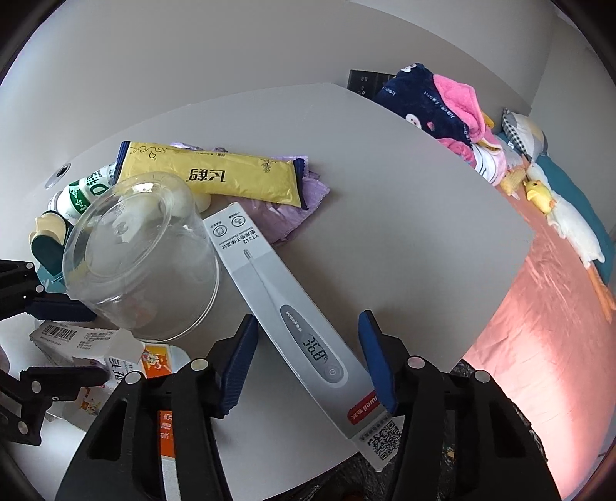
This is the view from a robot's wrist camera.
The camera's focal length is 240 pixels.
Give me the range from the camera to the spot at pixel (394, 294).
146 mm
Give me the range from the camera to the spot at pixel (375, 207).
189 mm
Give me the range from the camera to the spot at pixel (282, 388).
109 mm
